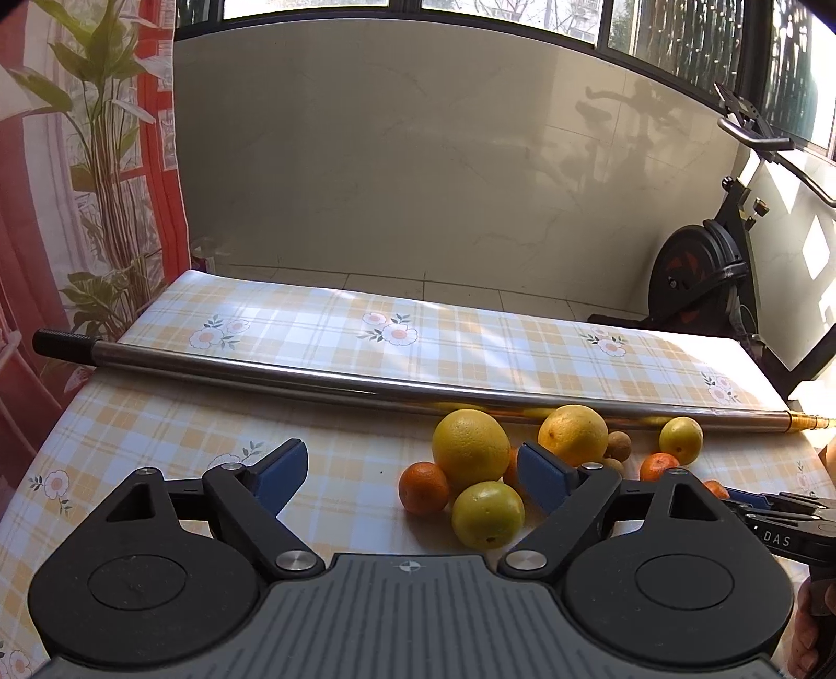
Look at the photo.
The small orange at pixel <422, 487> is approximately 1.3 inches in width.
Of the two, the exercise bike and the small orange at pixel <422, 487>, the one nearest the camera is the small orange.
